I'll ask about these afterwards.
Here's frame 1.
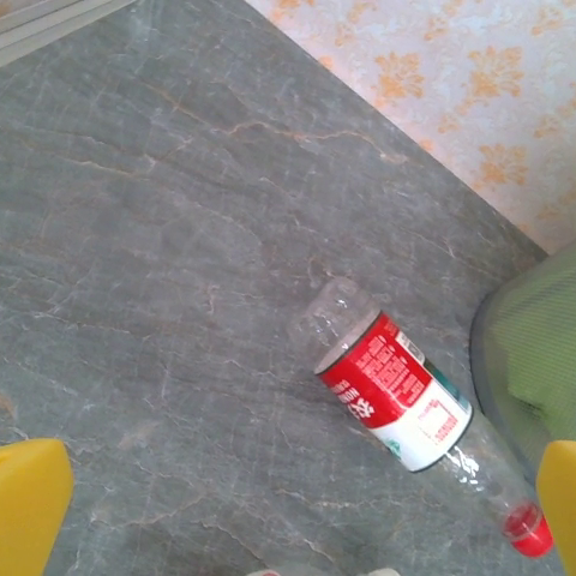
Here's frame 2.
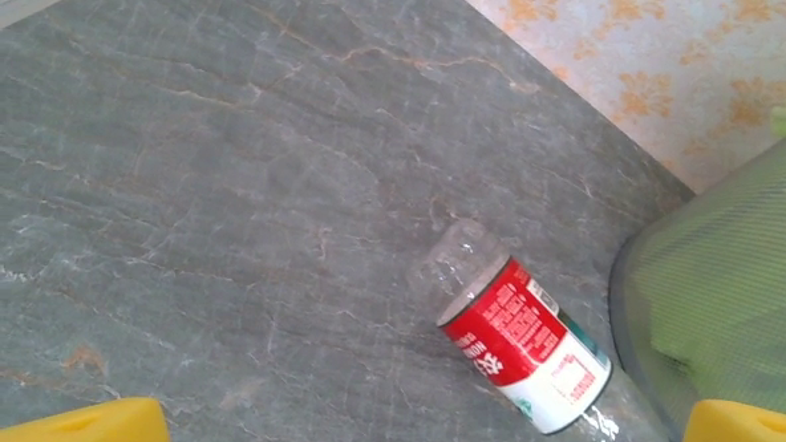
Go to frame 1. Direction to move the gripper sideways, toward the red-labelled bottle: right.
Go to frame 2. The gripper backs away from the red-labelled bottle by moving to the left.
